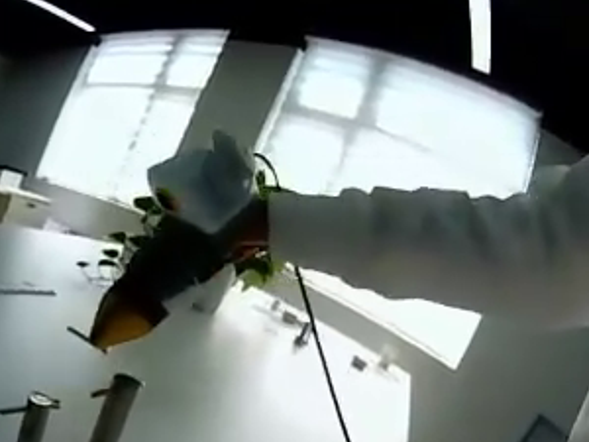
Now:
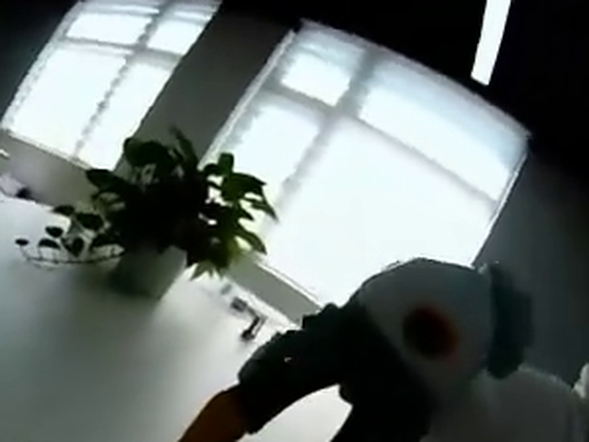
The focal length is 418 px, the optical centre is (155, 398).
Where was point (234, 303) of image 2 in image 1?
[285, 317]
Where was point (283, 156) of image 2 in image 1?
[314, 176]
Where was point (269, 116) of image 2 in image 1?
[294, 138]
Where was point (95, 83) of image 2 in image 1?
[123, 125]
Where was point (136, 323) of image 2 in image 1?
[197, 333]
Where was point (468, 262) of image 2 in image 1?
hidden
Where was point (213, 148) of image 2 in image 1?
hidden
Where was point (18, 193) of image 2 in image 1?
[67, 232]
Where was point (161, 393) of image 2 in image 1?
[225, 377]
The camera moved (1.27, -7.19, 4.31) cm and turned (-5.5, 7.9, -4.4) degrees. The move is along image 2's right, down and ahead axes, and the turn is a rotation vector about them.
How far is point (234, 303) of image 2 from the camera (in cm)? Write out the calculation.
In image 1: (285, 317)
Lens distortion: too large to triangulate
Estimated depth ≈ 136.5 cm
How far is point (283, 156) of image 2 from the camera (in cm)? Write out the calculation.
In image 1: (314, 176)
Lens distortion: too large to triangulate
Estimated depth ≈ 221.6 cm
